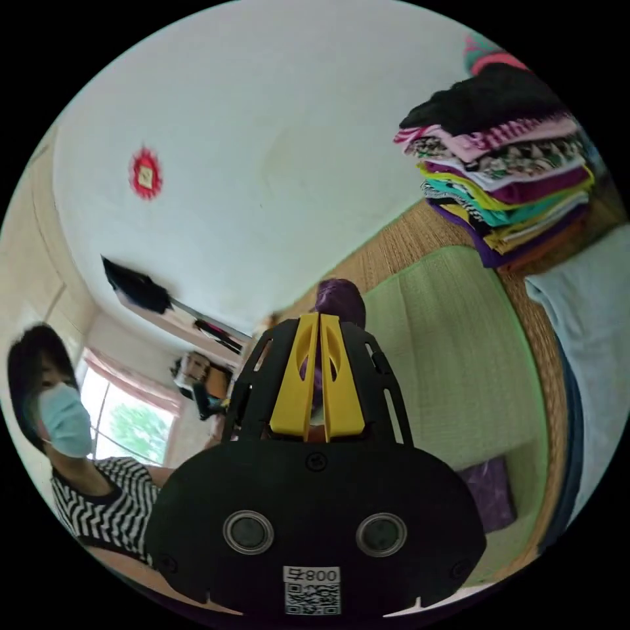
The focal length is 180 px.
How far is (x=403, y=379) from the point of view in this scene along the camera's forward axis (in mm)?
438

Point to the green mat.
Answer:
(446,340)

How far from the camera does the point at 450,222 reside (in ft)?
1.528

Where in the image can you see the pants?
[336,296]
